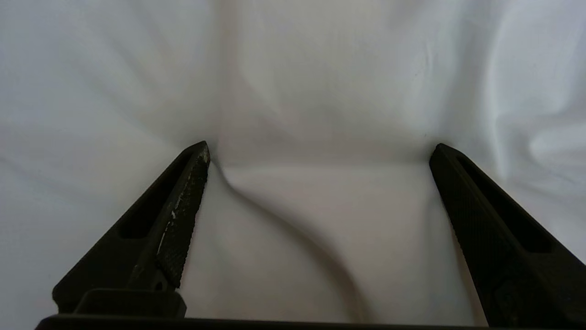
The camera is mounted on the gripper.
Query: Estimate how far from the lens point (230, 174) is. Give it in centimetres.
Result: 14.0
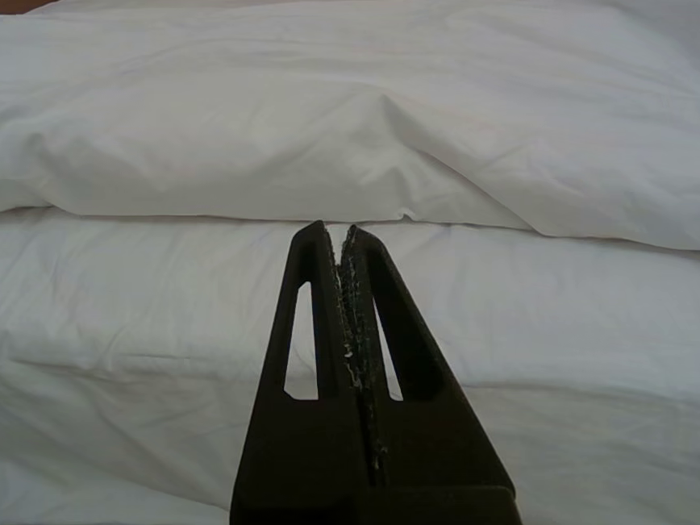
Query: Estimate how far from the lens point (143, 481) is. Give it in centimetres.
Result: 48.1
